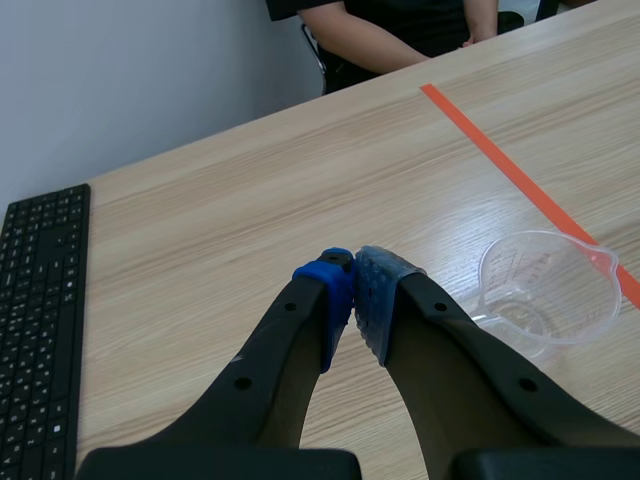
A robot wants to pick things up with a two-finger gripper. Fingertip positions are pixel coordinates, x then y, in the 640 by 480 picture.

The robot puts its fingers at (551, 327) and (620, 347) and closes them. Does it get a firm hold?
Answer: Yes

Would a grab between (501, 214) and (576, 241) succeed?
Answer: No

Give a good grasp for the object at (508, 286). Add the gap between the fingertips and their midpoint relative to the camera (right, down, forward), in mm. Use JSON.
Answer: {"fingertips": [[464, 270], [541, 307]], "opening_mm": 64, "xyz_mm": [146, 34, 321]}

